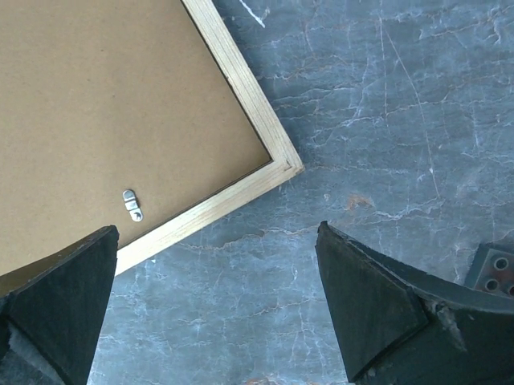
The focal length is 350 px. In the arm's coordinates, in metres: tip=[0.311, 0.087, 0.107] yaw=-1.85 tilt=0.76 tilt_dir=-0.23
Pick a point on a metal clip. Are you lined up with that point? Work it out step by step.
Metal clip: pixel (128, 196)
Spot straight below the gripper: (223, 202)
Error right in the picture ≈ -0.068 m
Error up in the picture ≈ 0.002 m
Picture right, in the arm's axes = (cos(yaw), sin(yaw)) = (cos(-1.85), sin(-1.85)) = (-0.276, -0.961)
Picture up, in the arm's axes = (-sin(yaw), cos(yaw)) = (0.961, -0.276)
Move = error right * picture right + error up * picture up = -0.068 * (-0.276, -0.961) + 0.002 * (0.961, -0.276) = (0.021, 0.065) m
Target = tip + move = (0.311, 0.087) + (0.021, 0.065) = (0.332, 0.152) m
Distance to move = sqrt(0.021^2 + 0.065^2) = 0.068 m
Lined up (within 0.02 m)? 0.068 >= 0.02, so no
